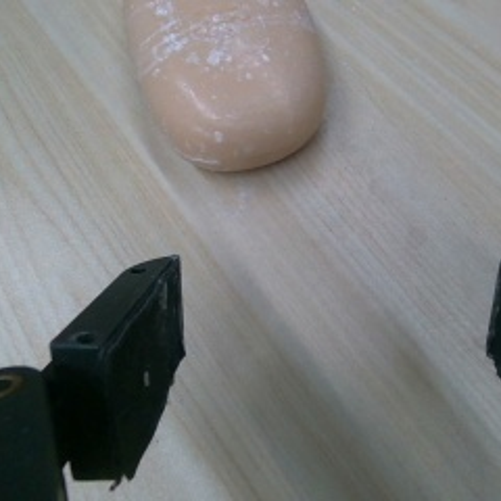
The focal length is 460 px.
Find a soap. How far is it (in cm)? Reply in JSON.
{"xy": [226, 53], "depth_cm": 13.0}
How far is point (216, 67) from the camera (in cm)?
12.9
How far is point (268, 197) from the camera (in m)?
0.14
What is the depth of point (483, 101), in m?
0.16
